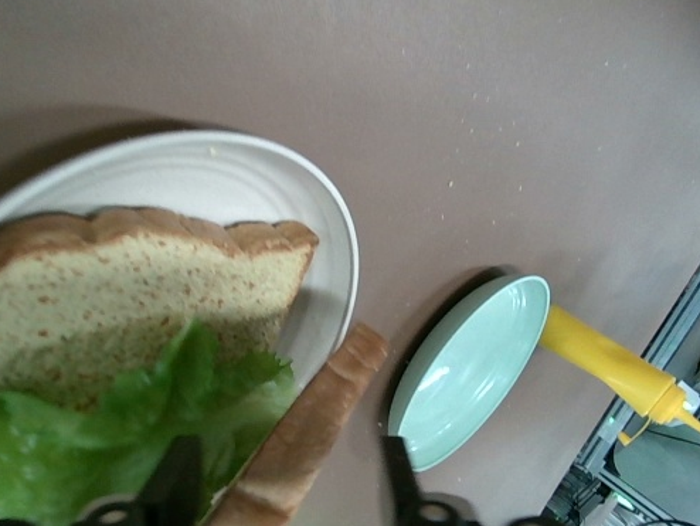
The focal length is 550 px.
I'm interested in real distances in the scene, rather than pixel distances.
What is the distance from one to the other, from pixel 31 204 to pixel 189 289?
6.7 cm

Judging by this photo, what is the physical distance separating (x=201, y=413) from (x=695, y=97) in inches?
25.57

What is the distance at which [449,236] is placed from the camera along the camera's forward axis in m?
0.384

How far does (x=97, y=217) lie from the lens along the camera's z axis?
0.597 ft

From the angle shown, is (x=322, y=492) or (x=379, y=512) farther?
(x=379, y=512)

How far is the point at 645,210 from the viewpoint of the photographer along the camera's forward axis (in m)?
0.707

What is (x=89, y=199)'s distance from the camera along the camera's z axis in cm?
17.6

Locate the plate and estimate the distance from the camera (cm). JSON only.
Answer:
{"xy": [221, 166], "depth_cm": 20.5}

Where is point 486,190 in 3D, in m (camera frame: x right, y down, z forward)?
(0.096, -0.051, 0.389)

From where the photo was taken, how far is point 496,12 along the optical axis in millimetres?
299

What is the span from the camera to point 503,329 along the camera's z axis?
52.2 centimetres

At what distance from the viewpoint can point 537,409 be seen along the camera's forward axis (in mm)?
840

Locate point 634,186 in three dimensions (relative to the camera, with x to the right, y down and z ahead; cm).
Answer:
(31.5, -8.5, 62.1)

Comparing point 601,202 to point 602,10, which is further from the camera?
point 601,202

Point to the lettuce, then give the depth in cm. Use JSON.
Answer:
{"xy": [51, 461], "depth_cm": 17.6}

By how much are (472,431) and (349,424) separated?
191 millimetres

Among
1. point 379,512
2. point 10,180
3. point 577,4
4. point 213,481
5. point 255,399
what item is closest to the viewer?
point 10,180

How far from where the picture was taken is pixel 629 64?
0.456m

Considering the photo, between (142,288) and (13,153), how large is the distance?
0.061 metres
